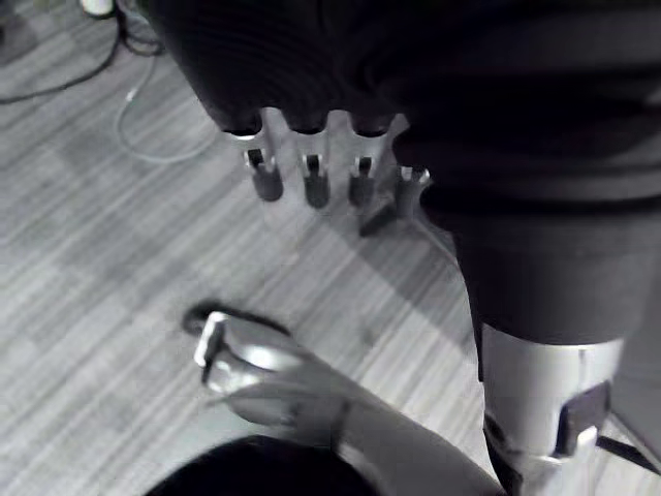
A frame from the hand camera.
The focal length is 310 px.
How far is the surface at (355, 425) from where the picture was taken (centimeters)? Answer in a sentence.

The distance between the lens and the surface at (355, 425) is 17.6 centimeters.

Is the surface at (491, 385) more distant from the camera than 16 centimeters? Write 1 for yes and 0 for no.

0

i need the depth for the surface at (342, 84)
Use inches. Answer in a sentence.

The z-distance from the camera to the surface at (342, 84) is 2.9 inches.

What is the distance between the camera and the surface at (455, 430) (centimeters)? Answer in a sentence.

From where the picture was taken, the surface at (455, 430) is about 65.5 centimeters away.

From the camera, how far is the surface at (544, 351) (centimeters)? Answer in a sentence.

The estimated depth of the surface at (544, 351) from the camera is 6.3 centimeters.

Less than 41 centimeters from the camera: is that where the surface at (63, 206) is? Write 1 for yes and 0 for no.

0

